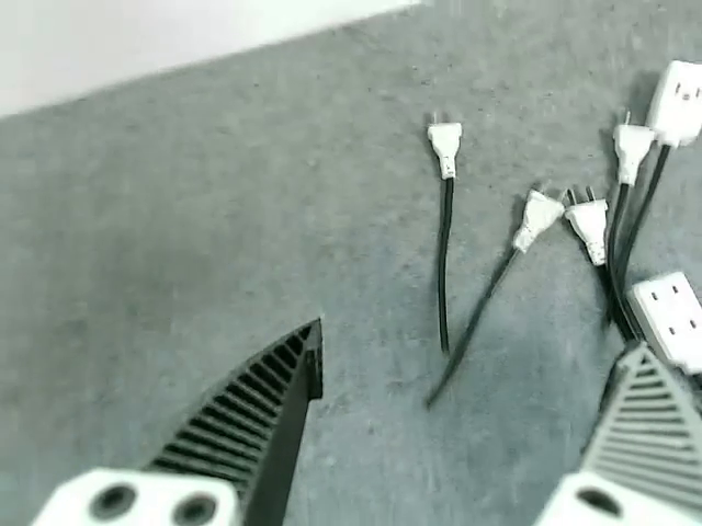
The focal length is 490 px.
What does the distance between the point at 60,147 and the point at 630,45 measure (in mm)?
462

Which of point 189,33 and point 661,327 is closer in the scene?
point 661,327

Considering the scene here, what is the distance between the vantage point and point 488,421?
30.8 cm

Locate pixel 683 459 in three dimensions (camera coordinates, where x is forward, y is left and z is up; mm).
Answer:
(81, -55, -32)

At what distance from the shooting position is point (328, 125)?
1.267 feet

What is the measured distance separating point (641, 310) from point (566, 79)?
0.17 meters

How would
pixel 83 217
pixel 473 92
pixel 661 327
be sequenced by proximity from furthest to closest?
pixel 83 217, pixel 473 92, pixel 661 327

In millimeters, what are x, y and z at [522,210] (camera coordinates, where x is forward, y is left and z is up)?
(338, -118, 36)

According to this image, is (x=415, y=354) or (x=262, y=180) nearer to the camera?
(x=415, y=354)

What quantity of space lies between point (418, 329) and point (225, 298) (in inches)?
5.64

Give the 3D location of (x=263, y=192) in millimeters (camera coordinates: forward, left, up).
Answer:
(382, 66, 55)

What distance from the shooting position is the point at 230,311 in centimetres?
36.2

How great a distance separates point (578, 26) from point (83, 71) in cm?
39.6

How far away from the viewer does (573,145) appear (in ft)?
1.12

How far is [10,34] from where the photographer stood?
37.0 cm

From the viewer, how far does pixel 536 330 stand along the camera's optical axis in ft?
1.04

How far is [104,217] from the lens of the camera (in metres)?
0.41

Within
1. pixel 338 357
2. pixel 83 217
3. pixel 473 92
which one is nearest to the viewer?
pixel 338 357

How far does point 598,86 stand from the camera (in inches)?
13.79

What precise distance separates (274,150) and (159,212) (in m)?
0.10

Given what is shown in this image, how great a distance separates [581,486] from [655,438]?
24 millimetres

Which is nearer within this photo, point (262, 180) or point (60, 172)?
point (262, 180)

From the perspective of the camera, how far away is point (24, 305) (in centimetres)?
40.0
